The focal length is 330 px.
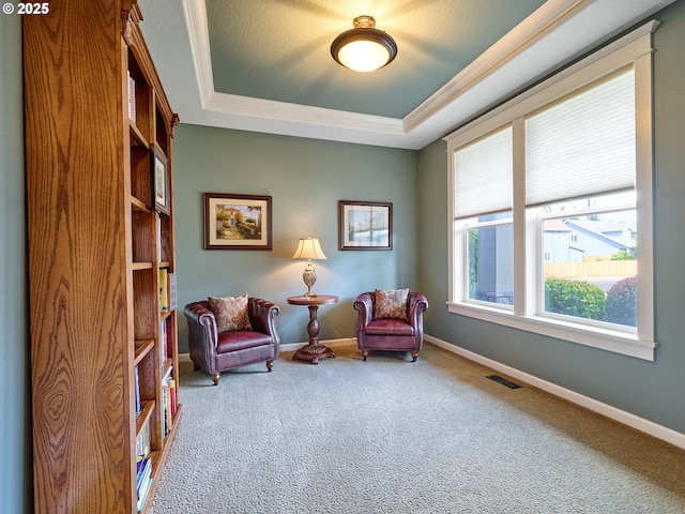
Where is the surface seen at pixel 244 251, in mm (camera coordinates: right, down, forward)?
(-1236, -74, 4203)

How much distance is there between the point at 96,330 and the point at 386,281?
12.6 feet

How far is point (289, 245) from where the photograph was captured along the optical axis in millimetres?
4371

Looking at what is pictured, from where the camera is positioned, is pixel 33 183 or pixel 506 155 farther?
pixel 506 155

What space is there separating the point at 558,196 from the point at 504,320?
1312 millimetres

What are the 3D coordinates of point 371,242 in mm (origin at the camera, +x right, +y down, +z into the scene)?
(418, -205, 4727)

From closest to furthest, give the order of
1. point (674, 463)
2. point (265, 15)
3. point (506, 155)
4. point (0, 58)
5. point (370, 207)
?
1. point (0, 58)
2. point (674, 463)
3. point (265, 15)
4. point (506, 155)
5. point (370, 207)

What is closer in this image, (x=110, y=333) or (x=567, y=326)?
(x=110, y=333)

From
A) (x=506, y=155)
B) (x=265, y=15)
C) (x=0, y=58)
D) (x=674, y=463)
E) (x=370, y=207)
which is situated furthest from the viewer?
(x=370, y=207)

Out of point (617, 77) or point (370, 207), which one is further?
point (370, 207)

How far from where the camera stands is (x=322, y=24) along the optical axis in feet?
8.23

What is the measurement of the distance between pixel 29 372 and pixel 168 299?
1.06 m

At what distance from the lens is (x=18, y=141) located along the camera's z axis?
1252 millimetres

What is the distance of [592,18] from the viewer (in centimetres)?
225

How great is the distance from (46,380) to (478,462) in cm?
220

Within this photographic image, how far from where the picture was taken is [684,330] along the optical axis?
2.09m

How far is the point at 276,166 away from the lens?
431cm

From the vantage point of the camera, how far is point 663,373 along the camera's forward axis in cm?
219

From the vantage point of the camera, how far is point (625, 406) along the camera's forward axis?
7.84 ft

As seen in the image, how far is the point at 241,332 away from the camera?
3508mm

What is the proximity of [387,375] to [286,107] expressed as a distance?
3143 mm

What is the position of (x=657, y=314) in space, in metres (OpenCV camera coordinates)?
(2.10, 0.38, 2.22)

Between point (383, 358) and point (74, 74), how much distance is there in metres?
3.61
